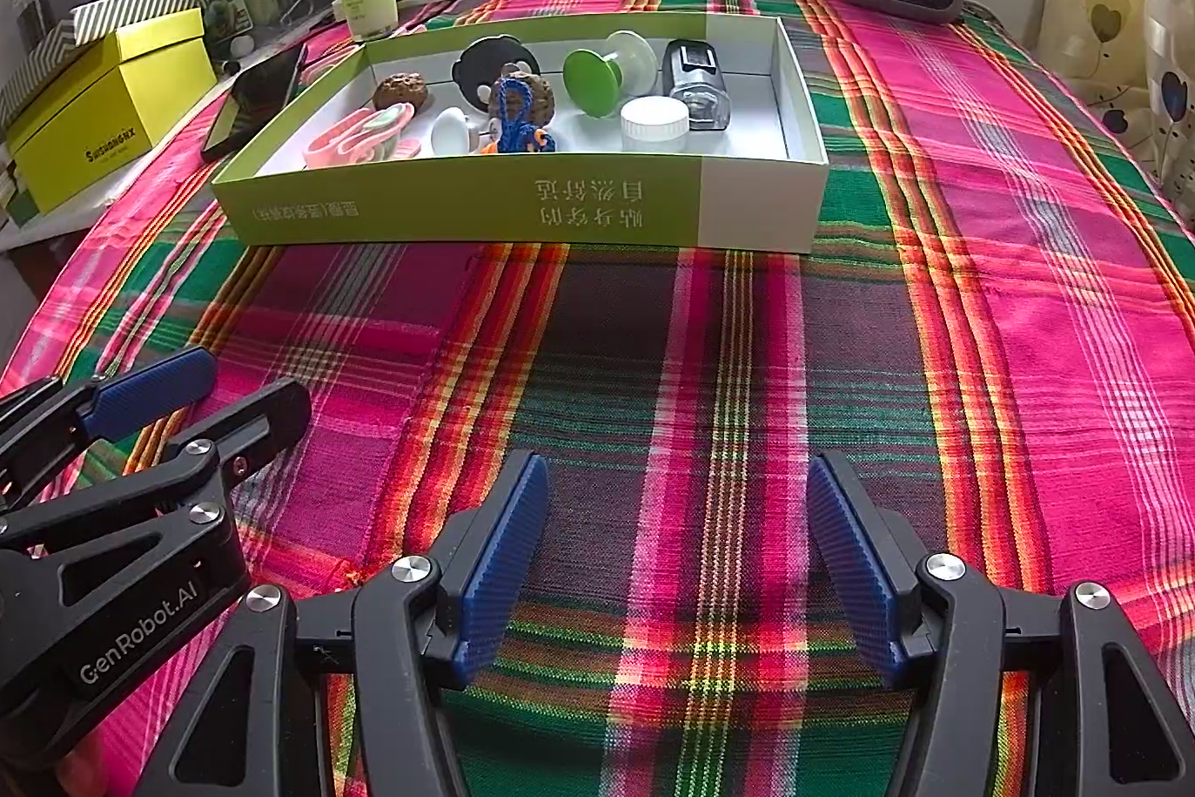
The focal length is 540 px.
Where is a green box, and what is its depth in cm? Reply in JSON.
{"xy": [751, 193], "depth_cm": 15.5}
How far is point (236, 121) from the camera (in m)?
0.263
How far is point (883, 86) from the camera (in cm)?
26.2
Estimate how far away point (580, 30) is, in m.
0.247
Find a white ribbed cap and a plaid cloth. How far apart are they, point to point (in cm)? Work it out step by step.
White ribbed cap: at (654, 119), depth ≈ 19.3 cm
Plaid cloth: at (1031, 362), depth ≈ 14.3 cm
Gap across the image ≈ 15.1 cm
Depth gap = 19.3 − 14.3 = 5.0 cm
Straight-line distance = √(gap across the image² + depth gap²) = √(15.1² + 5.0²) = 15.9 cm
